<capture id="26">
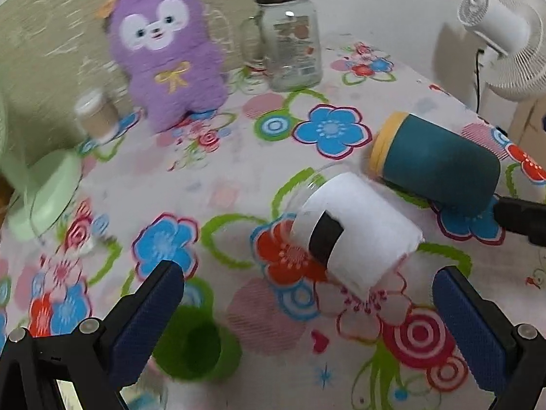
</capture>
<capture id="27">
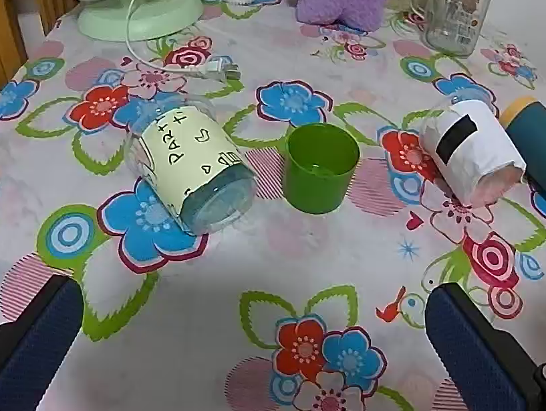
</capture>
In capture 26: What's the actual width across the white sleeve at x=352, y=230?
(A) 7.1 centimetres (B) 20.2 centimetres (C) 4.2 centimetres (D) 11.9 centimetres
(A) 7.1 centimetres
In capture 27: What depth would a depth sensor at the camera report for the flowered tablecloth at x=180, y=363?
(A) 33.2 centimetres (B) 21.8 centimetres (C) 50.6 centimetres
(B) 21.8 centimetres
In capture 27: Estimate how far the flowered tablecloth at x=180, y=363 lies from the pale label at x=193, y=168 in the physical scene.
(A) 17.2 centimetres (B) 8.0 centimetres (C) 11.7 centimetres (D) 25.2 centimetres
(C) 11.7 centimetres
